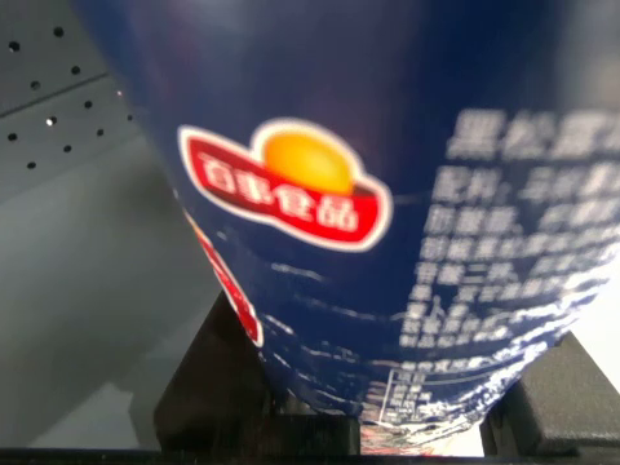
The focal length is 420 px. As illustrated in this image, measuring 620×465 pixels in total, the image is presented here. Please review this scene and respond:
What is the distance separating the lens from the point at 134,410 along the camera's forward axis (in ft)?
0.697

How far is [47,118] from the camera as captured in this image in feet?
0.907

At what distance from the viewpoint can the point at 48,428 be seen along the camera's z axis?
203mm

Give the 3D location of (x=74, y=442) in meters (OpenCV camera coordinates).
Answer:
(-0.110, 0.099, 0.202)

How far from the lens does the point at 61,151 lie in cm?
29.5

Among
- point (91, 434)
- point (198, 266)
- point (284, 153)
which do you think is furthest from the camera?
point (198, 266)

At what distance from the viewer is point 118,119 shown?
0.315 meters

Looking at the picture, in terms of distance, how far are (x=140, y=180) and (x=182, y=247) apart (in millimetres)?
68

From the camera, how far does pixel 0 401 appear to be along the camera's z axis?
20.6 cm

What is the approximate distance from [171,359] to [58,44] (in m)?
0.196

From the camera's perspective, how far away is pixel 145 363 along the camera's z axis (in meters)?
0.226

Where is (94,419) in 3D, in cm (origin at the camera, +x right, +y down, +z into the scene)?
(-10.4, 9.1, 20.8)

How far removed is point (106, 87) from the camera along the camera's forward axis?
0.970 ft

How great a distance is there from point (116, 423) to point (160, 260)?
3.72 inches

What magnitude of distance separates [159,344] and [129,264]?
0.057m

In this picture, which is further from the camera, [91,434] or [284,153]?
[91,434]

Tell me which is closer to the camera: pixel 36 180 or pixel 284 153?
pixel 284 153

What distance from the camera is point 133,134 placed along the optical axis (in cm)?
33.1

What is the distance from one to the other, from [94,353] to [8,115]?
15.3 cm

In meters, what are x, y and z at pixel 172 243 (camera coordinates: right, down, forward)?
(-0.087, 0.007, 0.273)

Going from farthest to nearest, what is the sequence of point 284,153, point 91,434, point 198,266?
point 198,266 → point 91,434 → point 284,153

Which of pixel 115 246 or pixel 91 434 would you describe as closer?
pixel 91 434

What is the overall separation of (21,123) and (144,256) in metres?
0.110
